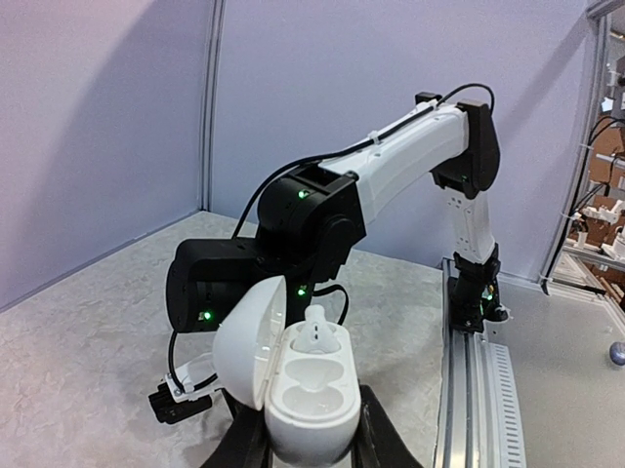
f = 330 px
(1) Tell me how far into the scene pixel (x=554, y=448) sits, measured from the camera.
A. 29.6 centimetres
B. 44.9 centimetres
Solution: A
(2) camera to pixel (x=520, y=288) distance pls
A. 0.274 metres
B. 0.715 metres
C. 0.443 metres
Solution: B
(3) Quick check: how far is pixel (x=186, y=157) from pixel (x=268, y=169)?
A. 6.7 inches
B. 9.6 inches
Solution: B
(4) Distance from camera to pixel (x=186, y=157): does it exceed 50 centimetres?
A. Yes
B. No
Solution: A
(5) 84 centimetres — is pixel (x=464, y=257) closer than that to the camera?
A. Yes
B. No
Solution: A
